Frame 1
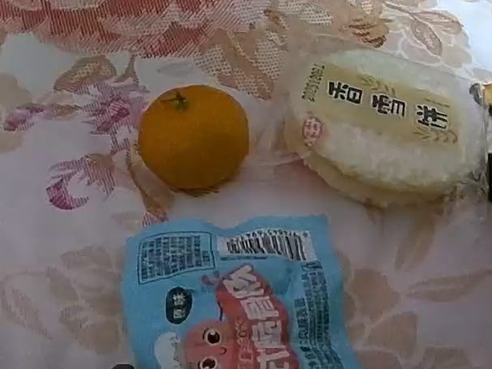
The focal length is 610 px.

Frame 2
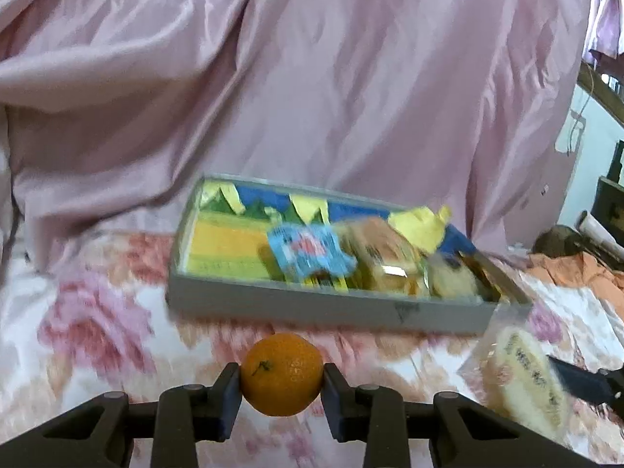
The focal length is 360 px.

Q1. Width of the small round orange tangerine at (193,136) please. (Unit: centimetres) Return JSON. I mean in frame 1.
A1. {"result_cm": 3.6}

